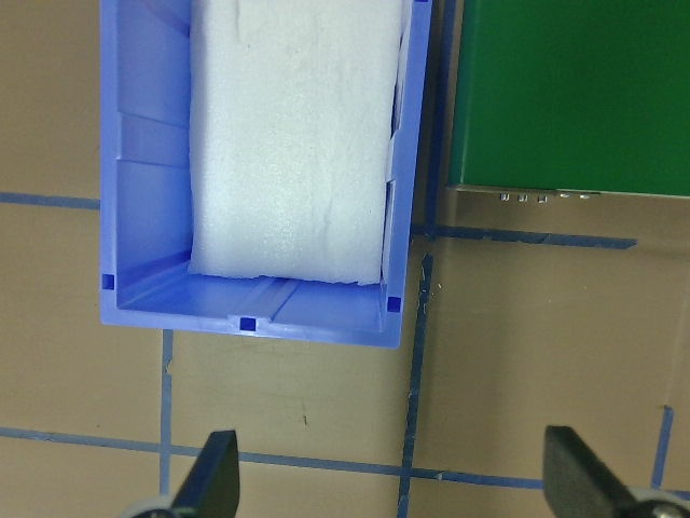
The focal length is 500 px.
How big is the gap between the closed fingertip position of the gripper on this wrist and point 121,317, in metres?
0.24

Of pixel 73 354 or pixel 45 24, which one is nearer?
pixel 45 24

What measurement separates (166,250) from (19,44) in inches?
9.55

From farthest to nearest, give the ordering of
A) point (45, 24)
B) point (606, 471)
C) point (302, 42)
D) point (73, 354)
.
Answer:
point (73, 354) > point (45, 24) > point (302, 42) > point (606, 471)

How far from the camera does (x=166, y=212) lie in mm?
396

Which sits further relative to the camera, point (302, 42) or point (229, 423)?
point (229, 423)

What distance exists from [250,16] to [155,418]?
38.1cm

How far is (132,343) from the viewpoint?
48.3 cm

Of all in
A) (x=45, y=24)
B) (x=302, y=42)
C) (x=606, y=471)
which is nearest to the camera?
(x=606, y=471)

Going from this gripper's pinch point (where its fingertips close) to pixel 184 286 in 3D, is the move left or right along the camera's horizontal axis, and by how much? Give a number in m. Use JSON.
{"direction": "left", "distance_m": 0.144}

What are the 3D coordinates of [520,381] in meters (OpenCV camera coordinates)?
(0.162, 0.113, 0.470)

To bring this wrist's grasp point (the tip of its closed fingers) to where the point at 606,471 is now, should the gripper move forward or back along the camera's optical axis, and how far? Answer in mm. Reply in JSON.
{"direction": "back", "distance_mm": 42}

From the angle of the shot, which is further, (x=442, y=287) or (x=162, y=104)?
(x=442, y=287)

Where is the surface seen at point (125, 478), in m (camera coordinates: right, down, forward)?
(-0.225, 0.221, 0.506)

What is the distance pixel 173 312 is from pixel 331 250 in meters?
0.14

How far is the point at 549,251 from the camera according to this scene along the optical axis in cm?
45.0

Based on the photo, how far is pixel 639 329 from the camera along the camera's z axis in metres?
0.46

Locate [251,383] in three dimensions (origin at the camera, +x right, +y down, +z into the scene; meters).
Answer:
(-0.093, 0.118, 0.483)

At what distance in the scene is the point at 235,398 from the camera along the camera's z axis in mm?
486

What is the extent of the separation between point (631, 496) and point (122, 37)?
1.145 feet

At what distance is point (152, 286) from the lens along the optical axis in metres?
0.38

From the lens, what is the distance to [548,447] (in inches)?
5.54

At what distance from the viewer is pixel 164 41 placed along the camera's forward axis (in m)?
0.37

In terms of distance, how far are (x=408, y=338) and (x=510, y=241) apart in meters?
0.13

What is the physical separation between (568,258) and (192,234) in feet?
1.11

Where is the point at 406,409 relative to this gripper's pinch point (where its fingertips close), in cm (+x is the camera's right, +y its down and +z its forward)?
(4.4, 8.5, 31.9)

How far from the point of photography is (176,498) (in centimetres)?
11.3
